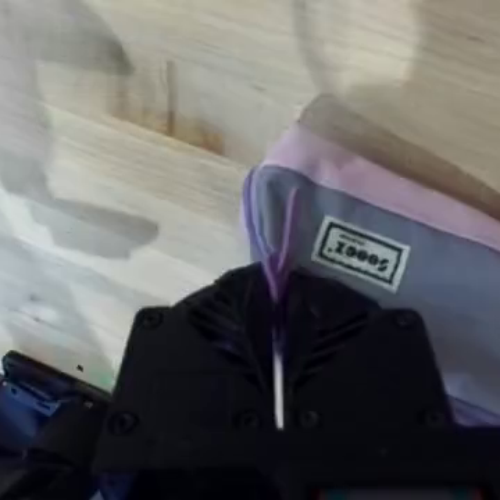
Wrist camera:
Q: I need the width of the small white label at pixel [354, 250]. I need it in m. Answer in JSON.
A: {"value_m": 0.020}
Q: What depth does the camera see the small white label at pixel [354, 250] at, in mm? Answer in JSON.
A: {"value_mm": 219}
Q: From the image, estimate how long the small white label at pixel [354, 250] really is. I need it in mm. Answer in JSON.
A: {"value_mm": 41}
